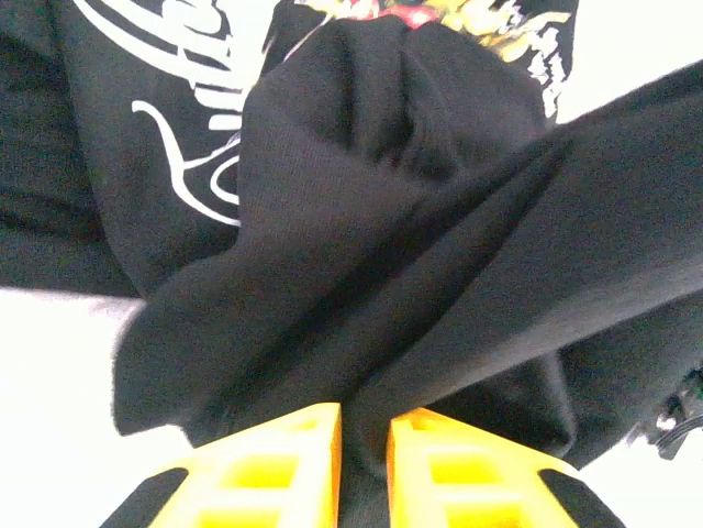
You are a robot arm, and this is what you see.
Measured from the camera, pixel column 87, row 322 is 155 mm away.
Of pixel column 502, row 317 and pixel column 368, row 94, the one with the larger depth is pixel column 368, row 94.
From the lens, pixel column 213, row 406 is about 117 mm away.
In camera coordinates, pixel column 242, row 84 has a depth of 146 mm.
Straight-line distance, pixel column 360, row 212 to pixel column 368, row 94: 41 mm.
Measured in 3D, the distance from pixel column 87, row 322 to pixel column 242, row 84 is 102 mm.
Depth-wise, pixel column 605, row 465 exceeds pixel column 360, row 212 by 209 mm.
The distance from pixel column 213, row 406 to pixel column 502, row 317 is 83 mm.
